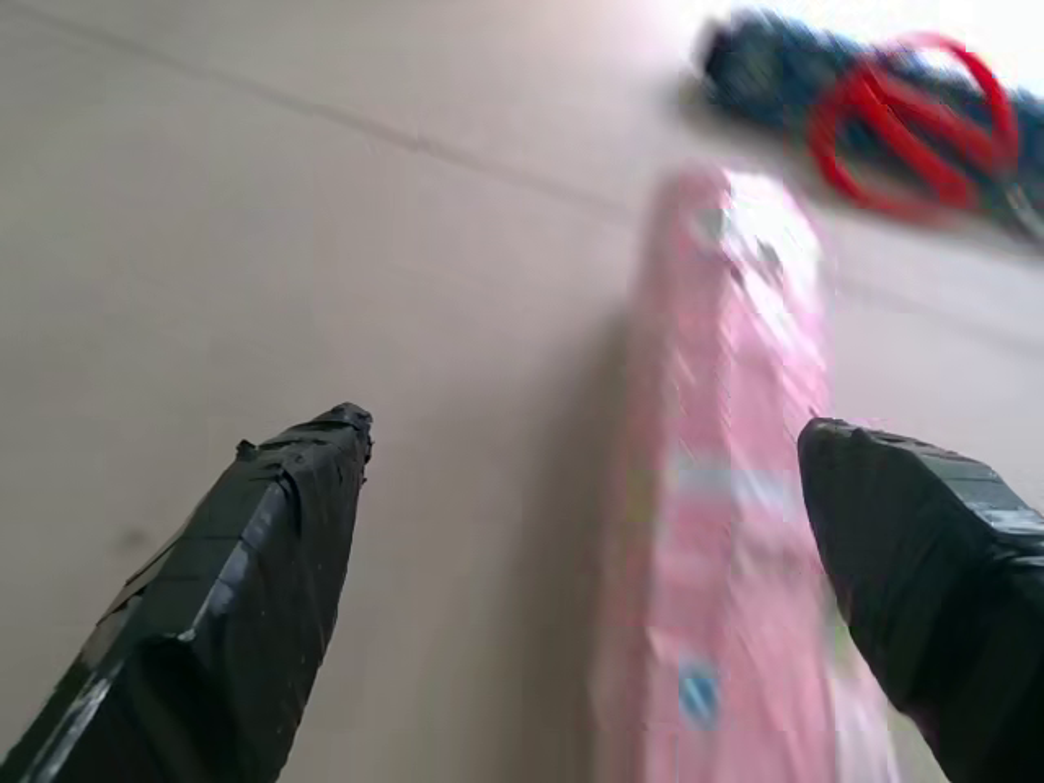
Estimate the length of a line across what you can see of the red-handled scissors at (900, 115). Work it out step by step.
Real span ≈ 8.8 cm
Endpoints: (860, 63), (972, 206)
Apparent span = √((972 - 860)² + (206 - 63)²) = 182 px
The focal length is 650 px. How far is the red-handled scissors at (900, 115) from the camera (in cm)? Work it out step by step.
Depth = focal length × real span / apparent span = 650 × 8.8 / 182 = 31.4 cm
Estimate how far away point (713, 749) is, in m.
0.12
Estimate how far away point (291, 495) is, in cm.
7.2
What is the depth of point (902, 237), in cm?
30.3
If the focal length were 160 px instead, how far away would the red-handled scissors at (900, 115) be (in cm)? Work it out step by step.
Depth = focal length × real span / apparent span = 160 × 8.8 / 182 = 7.7 cm
